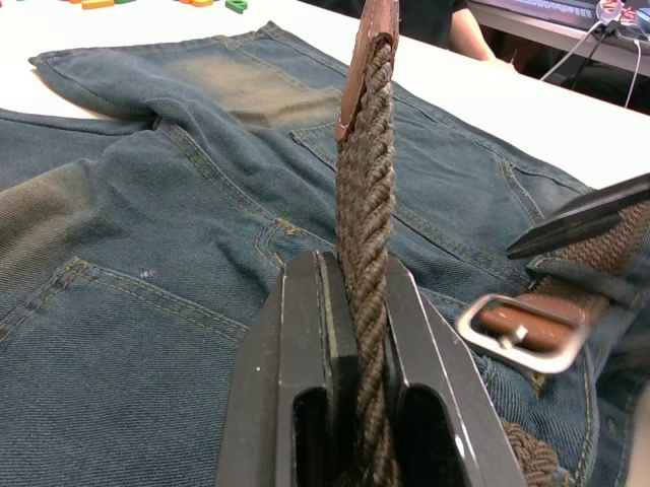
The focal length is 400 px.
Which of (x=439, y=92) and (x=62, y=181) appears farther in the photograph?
(x=439, y=92)

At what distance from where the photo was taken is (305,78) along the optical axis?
16.83 inches

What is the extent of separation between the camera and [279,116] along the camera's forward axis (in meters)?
0.347

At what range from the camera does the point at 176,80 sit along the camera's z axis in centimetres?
37.2

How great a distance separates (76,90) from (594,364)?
15.59 inches

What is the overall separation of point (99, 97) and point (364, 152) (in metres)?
0.312

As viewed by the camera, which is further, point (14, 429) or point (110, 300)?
point (110, 300)

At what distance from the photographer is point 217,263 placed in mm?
216

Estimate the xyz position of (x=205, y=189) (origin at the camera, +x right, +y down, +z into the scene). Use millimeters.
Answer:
(-73, -33, 250)

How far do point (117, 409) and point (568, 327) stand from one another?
193 mm

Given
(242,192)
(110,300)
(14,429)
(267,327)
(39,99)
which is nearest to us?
(267,327)

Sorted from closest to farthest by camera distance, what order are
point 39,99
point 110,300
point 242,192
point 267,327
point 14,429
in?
point 267,327 < point 14,429 < point 110,300 < point 242,192 < point 39,99

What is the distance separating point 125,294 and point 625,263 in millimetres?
249

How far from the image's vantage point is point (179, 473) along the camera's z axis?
14.5 centimetres

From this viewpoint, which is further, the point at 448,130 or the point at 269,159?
the point at 448,130

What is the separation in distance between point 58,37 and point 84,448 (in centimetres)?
45.5

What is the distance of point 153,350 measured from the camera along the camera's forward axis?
17.6 cm

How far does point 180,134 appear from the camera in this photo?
0.270 m

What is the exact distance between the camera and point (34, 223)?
0.204m

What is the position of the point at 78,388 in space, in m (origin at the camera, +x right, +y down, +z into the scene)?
(-0.099, 0.060, 0.160)

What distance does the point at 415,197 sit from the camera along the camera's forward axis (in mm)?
288

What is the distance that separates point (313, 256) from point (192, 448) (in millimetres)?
114

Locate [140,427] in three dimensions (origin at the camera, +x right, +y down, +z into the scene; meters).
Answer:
(-0.071, 0.073, 0.153)
